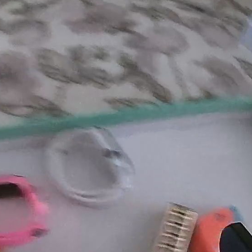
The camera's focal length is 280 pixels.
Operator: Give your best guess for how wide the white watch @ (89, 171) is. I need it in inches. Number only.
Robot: 1.9
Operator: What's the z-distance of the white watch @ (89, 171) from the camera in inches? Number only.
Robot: 8.1
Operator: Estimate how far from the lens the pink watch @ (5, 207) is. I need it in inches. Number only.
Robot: 7.6
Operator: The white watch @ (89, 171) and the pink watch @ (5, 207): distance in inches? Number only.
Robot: 2.7
